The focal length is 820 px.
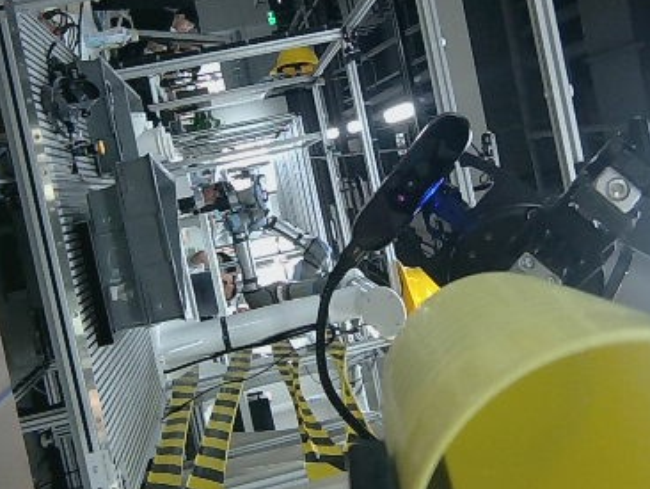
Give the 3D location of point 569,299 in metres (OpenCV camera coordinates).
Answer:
(0.049, 0.011, 0.165)

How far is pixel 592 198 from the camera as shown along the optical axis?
0.33m

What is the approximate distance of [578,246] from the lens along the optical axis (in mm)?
338

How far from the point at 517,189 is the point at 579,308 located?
295 mm

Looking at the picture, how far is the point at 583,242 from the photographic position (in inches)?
13.18

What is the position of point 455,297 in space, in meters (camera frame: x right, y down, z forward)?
(0.030, 0.012, 0.193)

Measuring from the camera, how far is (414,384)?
0.534 ft

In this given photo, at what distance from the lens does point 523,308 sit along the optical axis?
0.16m

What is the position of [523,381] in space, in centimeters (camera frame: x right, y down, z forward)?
(5.0, 3.4, 20.9)

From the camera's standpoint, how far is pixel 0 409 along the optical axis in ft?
3.88

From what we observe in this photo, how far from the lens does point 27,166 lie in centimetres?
174.3

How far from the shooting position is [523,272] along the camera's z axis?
361 mm

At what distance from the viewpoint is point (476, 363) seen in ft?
0.47

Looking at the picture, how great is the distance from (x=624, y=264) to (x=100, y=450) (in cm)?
150.4
